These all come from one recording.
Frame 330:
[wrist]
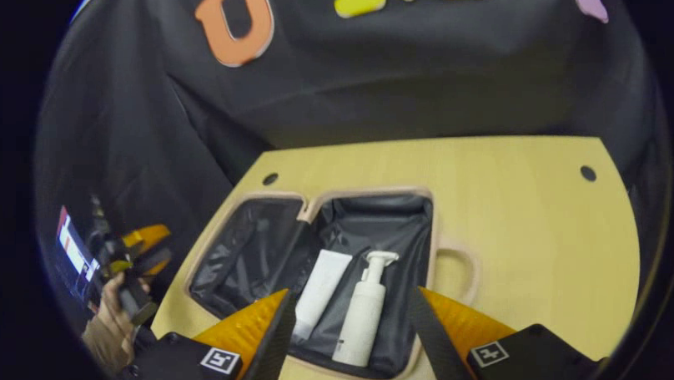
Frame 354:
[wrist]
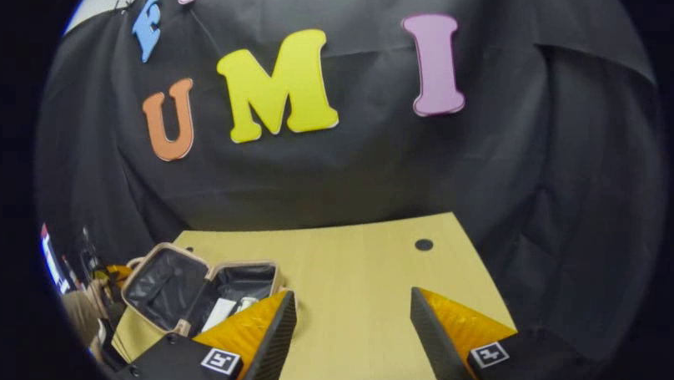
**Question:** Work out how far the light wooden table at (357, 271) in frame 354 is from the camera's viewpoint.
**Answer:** 706 mm.

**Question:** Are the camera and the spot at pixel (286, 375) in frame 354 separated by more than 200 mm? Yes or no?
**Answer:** Yes.

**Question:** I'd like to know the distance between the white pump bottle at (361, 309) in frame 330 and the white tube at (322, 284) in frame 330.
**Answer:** 91 mm.

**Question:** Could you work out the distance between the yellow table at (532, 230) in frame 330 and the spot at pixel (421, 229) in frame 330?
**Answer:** 198 mm.

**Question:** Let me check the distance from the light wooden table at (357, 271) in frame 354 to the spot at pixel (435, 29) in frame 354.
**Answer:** 781 mm.

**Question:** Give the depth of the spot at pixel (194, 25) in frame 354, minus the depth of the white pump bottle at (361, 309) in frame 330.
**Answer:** 297 mm.

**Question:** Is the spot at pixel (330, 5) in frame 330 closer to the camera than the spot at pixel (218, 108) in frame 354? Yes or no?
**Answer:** Yes.

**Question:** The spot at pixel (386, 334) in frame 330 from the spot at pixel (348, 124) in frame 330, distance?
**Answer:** 578 mm.

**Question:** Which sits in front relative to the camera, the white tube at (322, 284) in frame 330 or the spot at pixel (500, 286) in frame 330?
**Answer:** The spot at pixel (500, 286) in frame 330.

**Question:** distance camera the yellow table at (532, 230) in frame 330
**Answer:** 372 mm.

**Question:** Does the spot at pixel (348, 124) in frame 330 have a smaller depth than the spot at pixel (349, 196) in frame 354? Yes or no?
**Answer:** Yes.

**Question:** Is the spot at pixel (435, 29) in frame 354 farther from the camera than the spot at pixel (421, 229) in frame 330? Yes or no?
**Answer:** Yes.

